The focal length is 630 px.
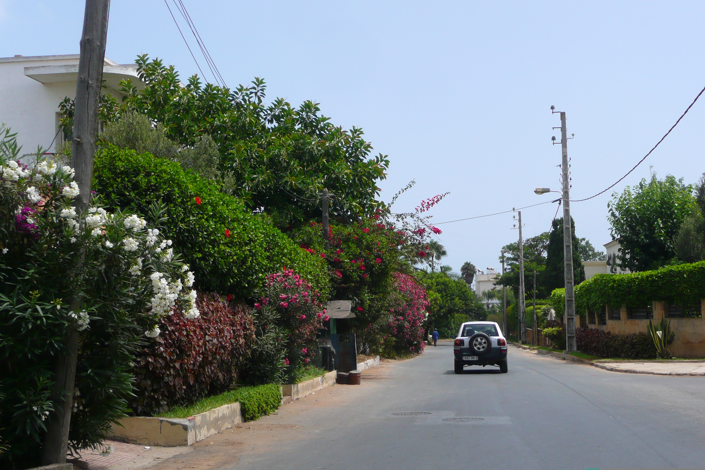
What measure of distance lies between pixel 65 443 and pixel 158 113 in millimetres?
18035

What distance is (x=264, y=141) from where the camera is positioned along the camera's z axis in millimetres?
24859

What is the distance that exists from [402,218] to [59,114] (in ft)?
46.9

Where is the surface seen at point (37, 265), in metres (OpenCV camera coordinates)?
(-3.08, 0.30, 6.12)

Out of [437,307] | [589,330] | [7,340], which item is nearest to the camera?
[7,340]

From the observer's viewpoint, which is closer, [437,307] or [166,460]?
[166,460]

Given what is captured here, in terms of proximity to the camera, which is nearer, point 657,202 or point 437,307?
point 657,202

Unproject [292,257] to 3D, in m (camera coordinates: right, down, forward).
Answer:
(-1.55, 0.58, 16.11)

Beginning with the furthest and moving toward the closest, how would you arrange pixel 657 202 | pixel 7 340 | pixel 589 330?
pixel 657 202, pixel 589 330, pixel 7 340

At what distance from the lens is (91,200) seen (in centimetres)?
704

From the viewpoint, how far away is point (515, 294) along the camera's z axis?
76.6m

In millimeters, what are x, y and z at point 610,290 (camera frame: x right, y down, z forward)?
(11831, 2549, 28703)

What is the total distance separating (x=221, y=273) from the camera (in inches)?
460

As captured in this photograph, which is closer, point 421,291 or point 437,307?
point 421,291

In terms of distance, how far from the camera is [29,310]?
568 cm

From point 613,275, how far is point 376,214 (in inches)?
465

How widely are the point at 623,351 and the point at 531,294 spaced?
5107cm

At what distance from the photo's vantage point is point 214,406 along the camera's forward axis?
32.5ft

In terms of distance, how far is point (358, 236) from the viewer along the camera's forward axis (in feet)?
71.3

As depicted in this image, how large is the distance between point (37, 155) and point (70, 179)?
16.0 inches

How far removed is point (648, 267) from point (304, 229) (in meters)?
25.6

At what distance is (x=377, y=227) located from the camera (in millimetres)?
22453

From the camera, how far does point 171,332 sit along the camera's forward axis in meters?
8.80
